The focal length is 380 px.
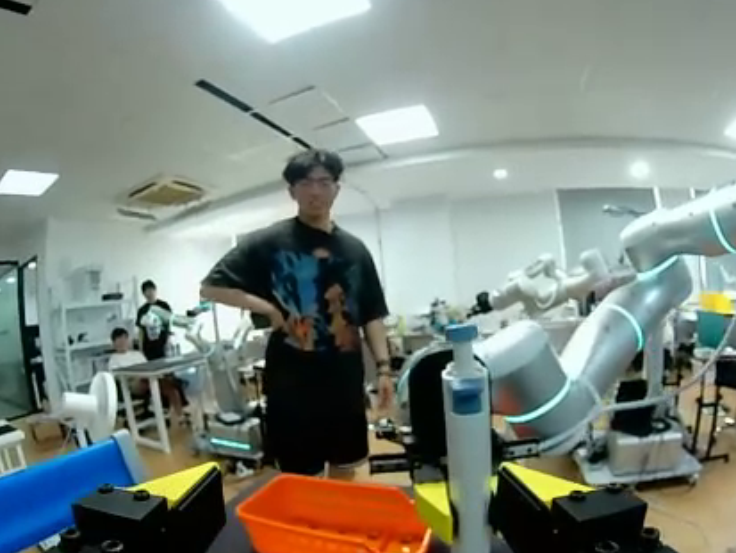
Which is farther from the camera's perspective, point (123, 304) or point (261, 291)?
point (123, 304)

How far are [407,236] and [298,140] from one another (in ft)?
8.40

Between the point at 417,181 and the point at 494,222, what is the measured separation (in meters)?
1.31

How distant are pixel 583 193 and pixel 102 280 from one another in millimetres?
6576

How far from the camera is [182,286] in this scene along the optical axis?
5.56 m

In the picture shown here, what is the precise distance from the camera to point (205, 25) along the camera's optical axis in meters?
1.52

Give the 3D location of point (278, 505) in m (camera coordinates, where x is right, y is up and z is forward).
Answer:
(-0.157, -0.398, 0.563)

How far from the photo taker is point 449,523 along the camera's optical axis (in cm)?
17.0

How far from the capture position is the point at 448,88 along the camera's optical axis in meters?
2.53

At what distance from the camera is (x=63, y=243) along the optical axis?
11.911 feet

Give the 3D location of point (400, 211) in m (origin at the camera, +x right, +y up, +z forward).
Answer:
(0.466, 0.951, 5.449)

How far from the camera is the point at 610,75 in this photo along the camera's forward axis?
6.766 feet

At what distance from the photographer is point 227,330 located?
349.7 cm

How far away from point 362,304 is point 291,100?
201.4 cm

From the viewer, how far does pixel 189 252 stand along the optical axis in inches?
228.98

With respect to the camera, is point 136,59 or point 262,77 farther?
point 262,77

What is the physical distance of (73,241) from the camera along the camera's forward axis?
3.78m

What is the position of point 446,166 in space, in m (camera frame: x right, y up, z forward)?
(0.862, 1.228, 4.020)

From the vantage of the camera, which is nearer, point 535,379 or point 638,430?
point 535,379

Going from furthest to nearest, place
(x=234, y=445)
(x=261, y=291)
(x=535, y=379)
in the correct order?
(x=234, y=445)
(x=261, y=291)
(x=535, y=379)

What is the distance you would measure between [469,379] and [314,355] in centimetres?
93.7

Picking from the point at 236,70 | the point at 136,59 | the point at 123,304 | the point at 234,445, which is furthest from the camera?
the point at 123,304

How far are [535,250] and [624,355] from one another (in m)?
4.86
